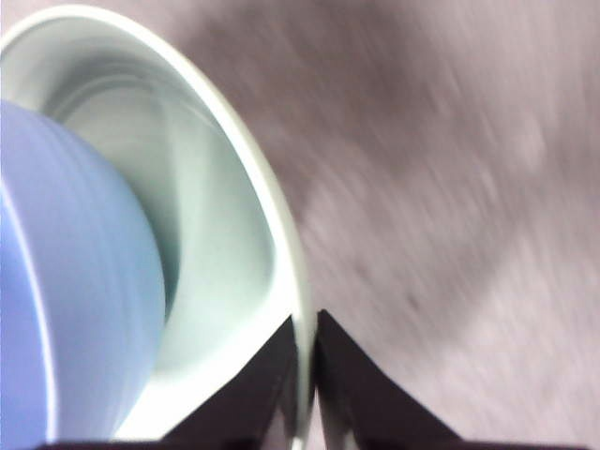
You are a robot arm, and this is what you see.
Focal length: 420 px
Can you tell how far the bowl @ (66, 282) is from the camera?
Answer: Roughly 10.0 centimetres from the viewpoint.
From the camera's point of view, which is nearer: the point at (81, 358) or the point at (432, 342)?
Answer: Looks like the point at (81, 358).
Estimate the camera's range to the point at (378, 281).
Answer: Somewhere near 18.4 centimetres.
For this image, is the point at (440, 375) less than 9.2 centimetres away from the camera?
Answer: no
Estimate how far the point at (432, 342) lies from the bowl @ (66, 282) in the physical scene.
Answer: My estimate is 13.7 centimetres.
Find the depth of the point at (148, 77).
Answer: 14.5 centimetres, roughly.
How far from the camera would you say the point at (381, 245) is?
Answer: Somewhere near 18.1 centimetres.
